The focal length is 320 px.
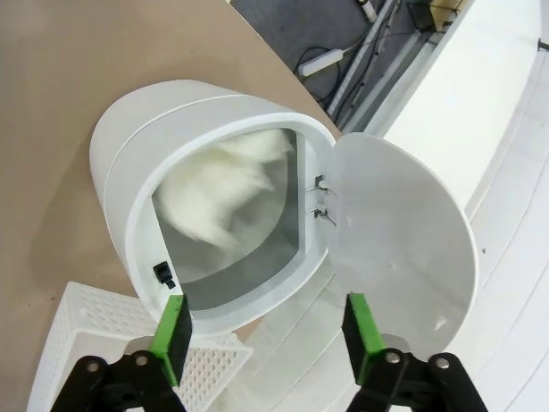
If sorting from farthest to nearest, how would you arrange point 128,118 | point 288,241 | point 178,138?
point 288,241 > point 128,118 > point 178,138

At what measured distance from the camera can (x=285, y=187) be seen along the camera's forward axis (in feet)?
0.782

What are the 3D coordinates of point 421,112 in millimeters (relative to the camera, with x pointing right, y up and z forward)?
(244, 157, 487)

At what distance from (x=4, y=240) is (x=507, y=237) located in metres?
1.475

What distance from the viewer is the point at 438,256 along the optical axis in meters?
0.119

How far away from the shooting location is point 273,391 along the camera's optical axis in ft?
4.813

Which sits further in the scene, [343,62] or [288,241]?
[343,62]

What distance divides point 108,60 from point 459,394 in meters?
0.269

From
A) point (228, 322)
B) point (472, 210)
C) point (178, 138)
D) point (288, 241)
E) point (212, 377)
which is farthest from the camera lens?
point (472, 210)

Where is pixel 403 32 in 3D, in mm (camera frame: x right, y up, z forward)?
(759, 1033, 1636)

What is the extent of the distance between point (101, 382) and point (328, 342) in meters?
1.457

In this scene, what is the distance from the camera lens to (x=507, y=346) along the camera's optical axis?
0.952 meters

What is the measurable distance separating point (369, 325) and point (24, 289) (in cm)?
28.4

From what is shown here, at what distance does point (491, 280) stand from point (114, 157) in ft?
4.503

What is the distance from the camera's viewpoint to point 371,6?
1.420 m

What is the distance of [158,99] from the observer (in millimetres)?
180

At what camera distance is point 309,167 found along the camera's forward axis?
0.186 m

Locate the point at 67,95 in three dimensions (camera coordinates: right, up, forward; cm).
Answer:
(-14.9, 8.0, 19.1)

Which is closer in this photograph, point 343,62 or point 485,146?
point 485,146

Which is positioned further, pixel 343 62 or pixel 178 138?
pixel 343 62

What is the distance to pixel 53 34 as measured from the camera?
164mm

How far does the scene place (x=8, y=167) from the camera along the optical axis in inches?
7.13

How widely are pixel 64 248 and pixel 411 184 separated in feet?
0.868
